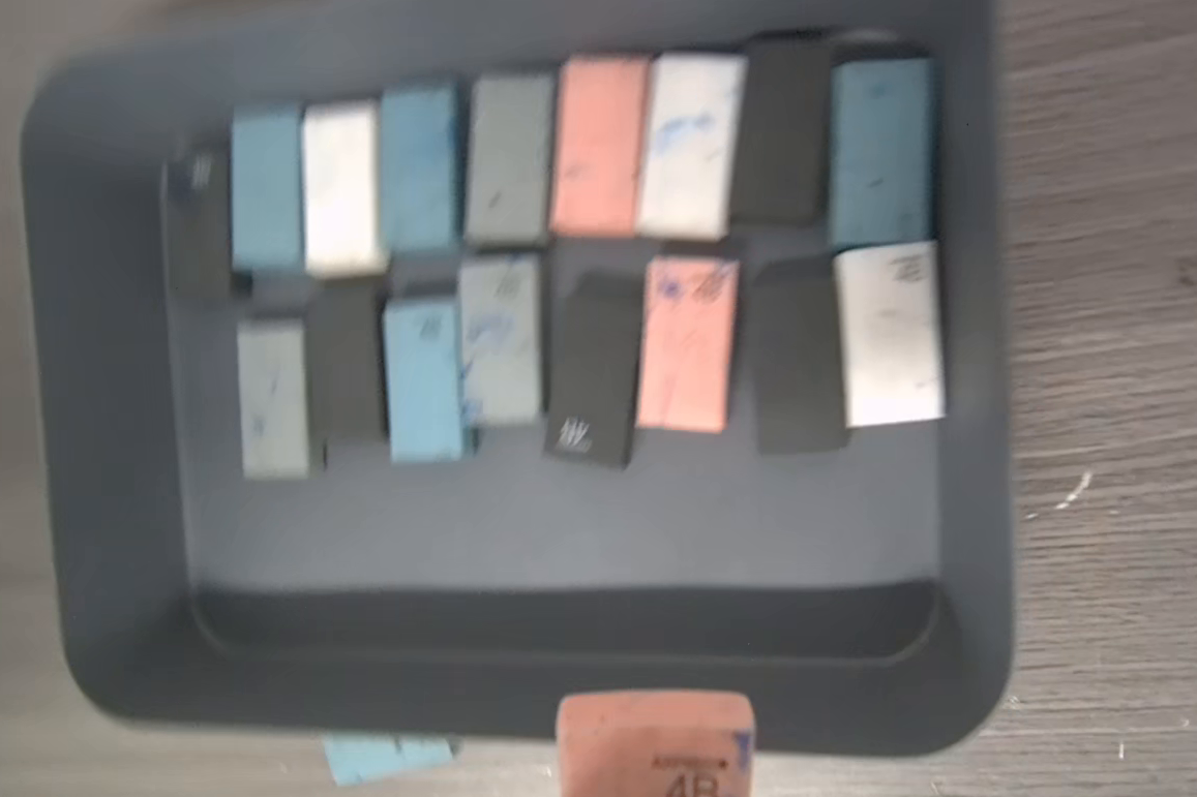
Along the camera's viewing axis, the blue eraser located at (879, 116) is 19 cm out.
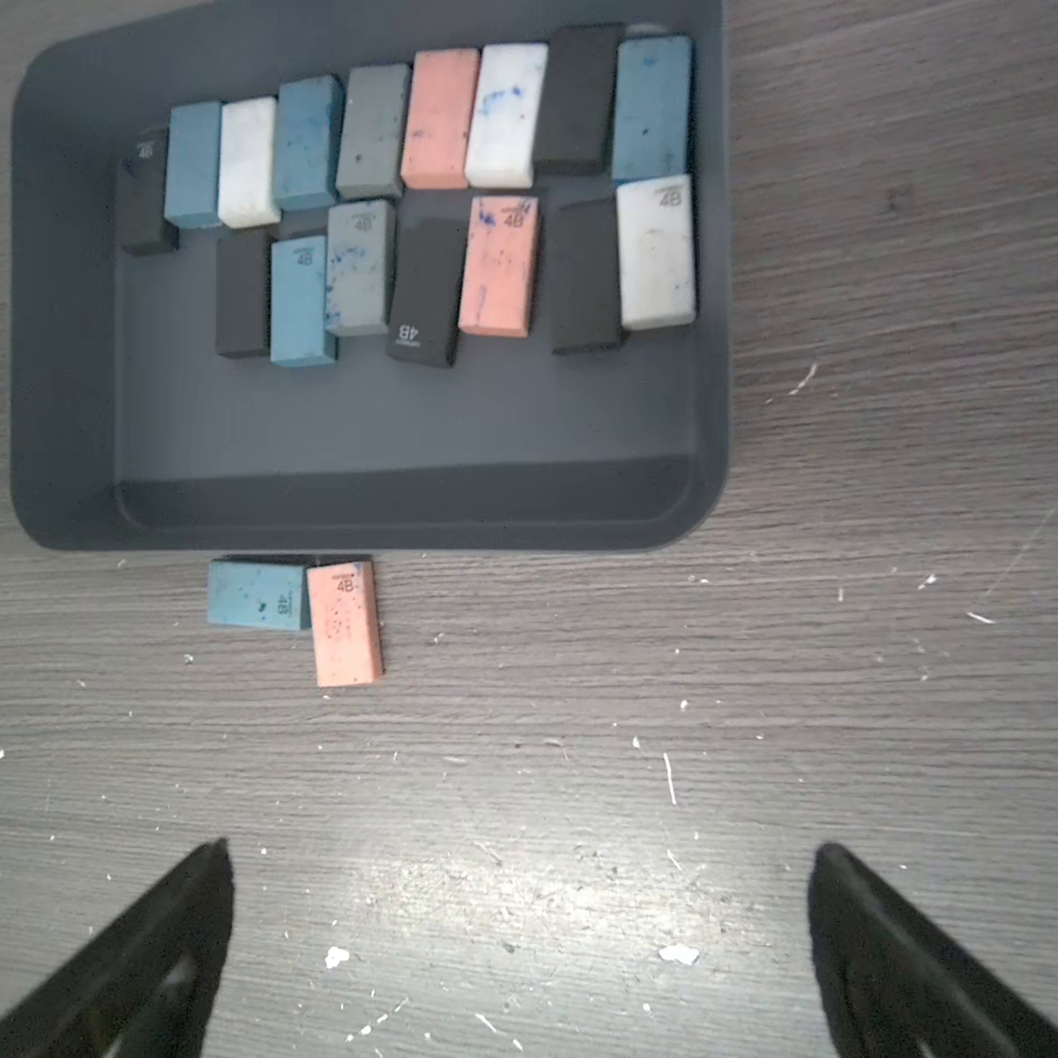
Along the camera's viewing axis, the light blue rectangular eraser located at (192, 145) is 25 cm out.
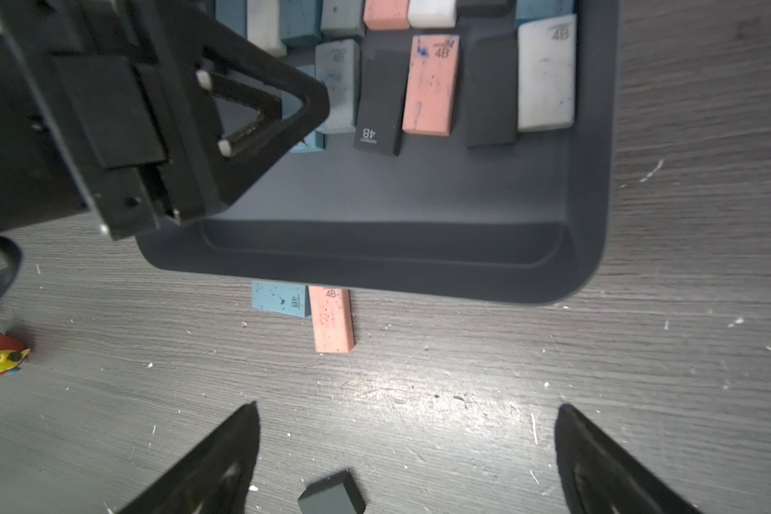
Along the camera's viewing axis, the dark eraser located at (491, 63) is 15 cm out.
